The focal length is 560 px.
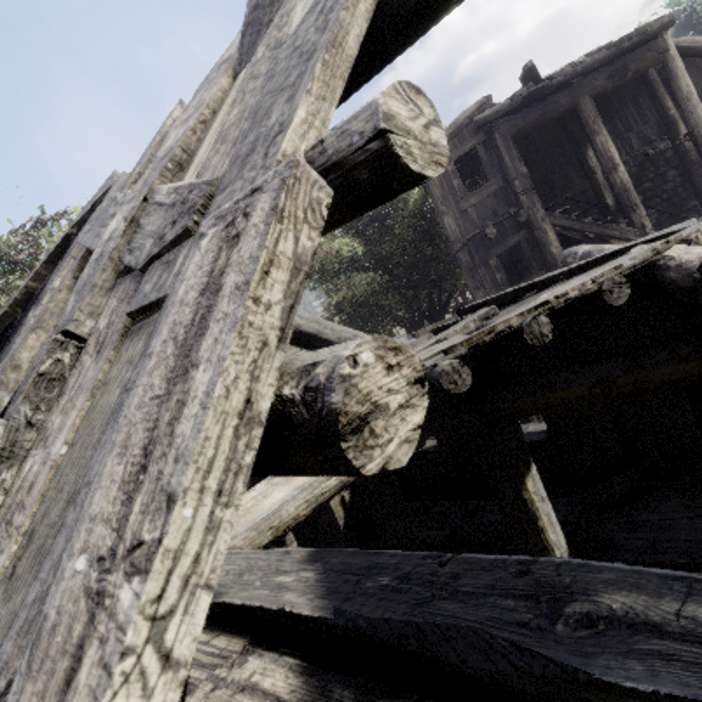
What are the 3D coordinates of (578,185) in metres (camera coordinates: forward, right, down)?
(16.74, 6.91, -4.92)

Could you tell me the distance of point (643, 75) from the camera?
633 inches

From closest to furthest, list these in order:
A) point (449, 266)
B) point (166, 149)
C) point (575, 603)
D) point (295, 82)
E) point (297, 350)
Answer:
point (575, 603)
point (295, 82)
point (166, 149)
point (297, 350)
point (449, 266)

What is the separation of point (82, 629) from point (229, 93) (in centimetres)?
264

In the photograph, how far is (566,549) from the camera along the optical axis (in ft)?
20.9

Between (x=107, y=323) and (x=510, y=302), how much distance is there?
5.02 meters

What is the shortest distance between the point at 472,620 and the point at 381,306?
2222cm

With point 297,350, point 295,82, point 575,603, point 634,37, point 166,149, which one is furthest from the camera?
point 634,37

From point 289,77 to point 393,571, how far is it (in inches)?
65.5

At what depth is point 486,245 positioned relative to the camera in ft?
51.2

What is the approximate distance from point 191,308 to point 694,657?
46.2 inches

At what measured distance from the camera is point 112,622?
0.77 metres

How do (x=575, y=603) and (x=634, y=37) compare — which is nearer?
(x=575, y=603)

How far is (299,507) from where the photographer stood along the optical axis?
12.9 ft

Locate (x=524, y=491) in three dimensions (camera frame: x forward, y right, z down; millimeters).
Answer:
(6108, 1982, 1609)

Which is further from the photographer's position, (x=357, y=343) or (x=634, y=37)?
(x=634, y=37)

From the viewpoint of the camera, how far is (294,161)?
1.02 metres

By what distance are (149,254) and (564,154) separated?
679 inches

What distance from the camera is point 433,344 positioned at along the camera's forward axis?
512cm

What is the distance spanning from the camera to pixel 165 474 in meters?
0.86

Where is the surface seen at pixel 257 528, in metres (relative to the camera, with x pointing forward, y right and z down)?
(3.70, -0.61, 1.19)

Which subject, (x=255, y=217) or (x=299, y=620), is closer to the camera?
(x=255, y=217)

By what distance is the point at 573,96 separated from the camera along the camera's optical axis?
572 inches
